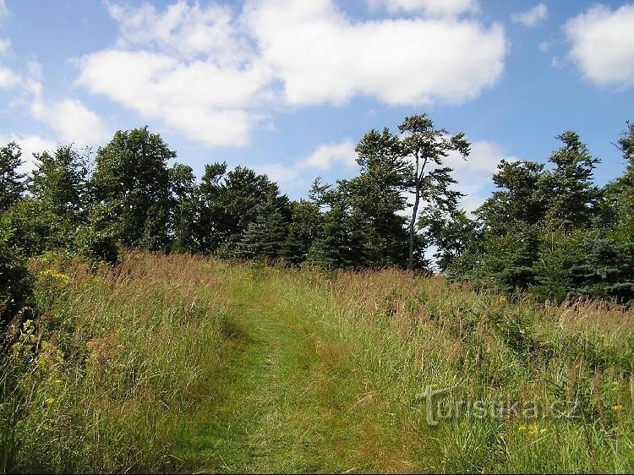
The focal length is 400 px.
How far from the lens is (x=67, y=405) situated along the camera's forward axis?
376 centimetres

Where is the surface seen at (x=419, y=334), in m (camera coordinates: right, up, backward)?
(1.58, -1.49, -6.16)

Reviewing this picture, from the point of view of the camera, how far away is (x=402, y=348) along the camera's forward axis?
583cm

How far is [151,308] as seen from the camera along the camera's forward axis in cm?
698

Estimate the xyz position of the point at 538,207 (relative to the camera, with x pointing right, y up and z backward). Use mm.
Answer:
(19346, 2616, -34875)

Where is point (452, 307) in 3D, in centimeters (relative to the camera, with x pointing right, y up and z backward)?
(271, -139, -799)

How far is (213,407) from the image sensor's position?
492cm

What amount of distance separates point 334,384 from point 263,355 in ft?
6.27

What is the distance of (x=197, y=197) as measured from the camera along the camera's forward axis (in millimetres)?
42812

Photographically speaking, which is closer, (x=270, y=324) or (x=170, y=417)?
(x=170, y=417)

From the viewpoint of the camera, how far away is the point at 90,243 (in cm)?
1018

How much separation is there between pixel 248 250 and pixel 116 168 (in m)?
17.7

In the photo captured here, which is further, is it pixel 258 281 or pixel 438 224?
pixel 438 224

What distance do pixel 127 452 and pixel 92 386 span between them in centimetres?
99

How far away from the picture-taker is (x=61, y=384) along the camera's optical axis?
13.1 ft

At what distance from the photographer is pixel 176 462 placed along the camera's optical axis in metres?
3.73

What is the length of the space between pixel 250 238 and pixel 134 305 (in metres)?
19.8

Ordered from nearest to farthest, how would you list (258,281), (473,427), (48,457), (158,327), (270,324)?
(48,457)
(473,427)
(158,327)
(270,324)
(258,281)

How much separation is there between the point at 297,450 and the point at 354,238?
18.4 meters

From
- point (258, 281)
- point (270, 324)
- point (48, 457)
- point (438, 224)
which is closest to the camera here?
point (48, 457)

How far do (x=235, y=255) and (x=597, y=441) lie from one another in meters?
25.6

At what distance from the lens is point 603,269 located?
12539mm

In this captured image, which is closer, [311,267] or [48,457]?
[48,457]
